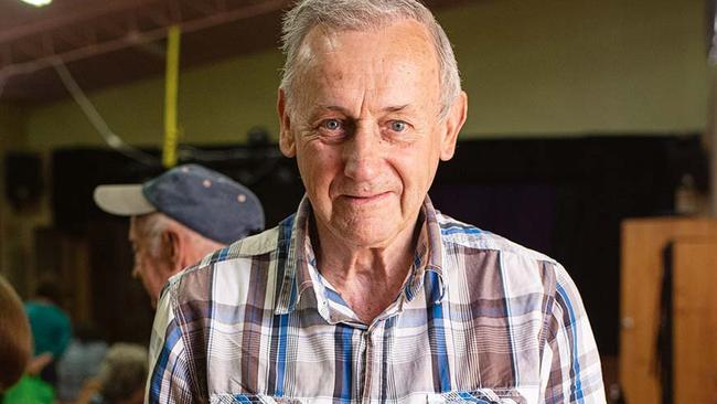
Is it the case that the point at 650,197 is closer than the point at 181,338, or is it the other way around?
the point at 181,338

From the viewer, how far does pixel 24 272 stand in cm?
838

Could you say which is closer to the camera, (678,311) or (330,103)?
(330,103)

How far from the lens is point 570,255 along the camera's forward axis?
7582 millimetres

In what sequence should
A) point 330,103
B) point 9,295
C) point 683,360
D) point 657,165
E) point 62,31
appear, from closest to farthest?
1. point 330,103
2. point 9,295
3. point 683,360
4. point 62,31
5. point 657,165

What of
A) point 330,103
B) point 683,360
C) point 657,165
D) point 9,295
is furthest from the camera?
point 657,165

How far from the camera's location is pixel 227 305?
129 centimetres

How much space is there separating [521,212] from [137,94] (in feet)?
12.6

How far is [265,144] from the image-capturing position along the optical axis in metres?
6.79

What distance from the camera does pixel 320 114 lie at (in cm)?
119

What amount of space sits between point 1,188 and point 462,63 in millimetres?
4518

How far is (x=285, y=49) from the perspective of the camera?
50.4 inches

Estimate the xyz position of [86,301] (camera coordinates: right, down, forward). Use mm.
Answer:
(-2617, 961, 8469)

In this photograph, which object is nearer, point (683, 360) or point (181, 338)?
point (181, 338)

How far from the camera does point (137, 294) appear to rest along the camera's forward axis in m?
8.44

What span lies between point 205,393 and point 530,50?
23.0 feet

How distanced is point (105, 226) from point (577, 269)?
4.40 m

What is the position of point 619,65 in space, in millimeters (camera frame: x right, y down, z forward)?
(2284, -1192, 7703)

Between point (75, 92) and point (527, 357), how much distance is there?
7934mm

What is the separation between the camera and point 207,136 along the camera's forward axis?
27.5ft

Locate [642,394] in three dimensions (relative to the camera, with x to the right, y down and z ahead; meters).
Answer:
(1.75, 1.19, 5.43)

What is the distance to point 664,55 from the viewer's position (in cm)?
762

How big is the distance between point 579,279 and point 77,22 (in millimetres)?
4507
